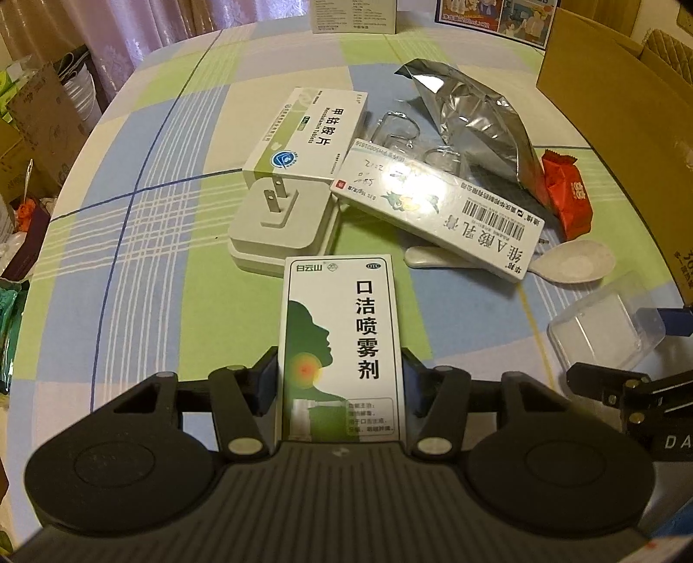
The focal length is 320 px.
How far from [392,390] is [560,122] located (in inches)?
14.46

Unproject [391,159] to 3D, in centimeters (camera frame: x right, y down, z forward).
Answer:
(2.9, -7.2, 18.5)

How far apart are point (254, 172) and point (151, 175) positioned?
0.125 metres

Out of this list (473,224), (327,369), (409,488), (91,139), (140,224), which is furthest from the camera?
(91,139)

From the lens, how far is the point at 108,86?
3.256 ft

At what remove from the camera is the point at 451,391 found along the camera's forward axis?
85 millimetres

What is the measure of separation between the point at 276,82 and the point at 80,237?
26.8 cm

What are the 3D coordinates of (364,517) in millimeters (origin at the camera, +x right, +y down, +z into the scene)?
(4, 39, 43)

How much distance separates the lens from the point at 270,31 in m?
0.421

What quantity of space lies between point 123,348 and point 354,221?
0.591 feet

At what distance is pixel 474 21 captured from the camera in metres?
0.409

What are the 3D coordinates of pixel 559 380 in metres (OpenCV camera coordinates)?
(0.132, 0.061, 0.158)

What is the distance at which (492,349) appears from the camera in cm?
17.2

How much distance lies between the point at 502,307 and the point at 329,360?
0.117 m

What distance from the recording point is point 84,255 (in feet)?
0.706

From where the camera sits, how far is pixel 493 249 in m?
0.164

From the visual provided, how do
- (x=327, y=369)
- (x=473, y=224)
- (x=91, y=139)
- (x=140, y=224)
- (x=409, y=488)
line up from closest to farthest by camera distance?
1. (x=409, y=488)
2. (x=327, y=369)
3. (x=473, y=224)
4. (x=140, y=224)
5. (x=91, y=139)

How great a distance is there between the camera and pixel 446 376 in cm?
9.7

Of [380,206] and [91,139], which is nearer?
[380,206]

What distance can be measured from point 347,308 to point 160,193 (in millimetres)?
205

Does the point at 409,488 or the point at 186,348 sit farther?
the point at 186,348

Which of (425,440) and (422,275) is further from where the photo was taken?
(422,275)

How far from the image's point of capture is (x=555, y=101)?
0.300m
